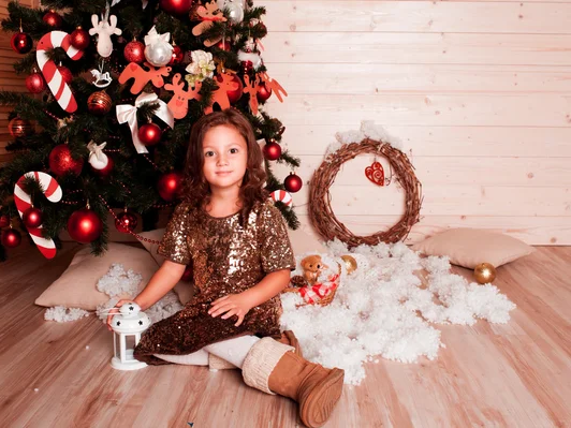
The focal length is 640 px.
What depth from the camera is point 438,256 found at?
2868 mm

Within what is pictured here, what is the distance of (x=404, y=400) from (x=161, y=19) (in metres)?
1.36

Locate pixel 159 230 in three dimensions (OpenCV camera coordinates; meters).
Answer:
(-0.48, 0.06, 2.42)

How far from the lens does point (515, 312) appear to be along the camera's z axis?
2198 millimetres

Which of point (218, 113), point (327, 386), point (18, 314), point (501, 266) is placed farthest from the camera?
point (501, 266)

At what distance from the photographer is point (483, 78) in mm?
3046

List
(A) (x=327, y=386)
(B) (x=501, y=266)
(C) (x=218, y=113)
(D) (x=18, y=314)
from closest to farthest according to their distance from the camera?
1. (A) (x=327, y=386)
2. (C) (x=218, y=113)
3. (D) (x=18, y=314)
4. (B) (x=501, y=266)

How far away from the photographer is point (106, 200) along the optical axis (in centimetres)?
213

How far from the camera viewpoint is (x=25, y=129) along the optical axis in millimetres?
2165

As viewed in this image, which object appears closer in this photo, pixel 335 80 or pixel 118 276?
pixel 118 276

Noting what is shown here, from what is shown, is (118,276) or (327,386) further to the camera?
(118,276)

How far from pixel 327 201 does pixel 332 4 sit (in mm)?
921

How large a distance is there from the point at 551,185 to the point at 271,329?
1988mm

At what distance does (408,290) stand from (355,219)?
0.84m

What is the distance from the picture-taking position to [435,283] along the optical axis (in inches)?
96.6

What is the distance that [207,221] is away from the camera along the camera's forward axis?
1.78m

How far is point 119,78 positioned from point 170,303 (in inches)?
30.0

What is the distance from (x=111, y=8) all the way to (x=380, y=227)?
1652 millimetres

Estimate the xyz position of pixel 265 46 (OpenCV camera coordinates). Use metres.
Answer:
(-0.09, -0.79, 2.99)

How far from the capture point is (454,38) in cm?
301

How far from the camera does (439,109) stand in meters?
3.06

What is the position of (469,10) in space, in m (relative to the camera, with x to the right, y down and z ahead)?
(0.86, -0.95, 2.98)

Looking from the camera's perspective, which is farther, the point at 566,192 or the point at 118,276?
the point at 566,192
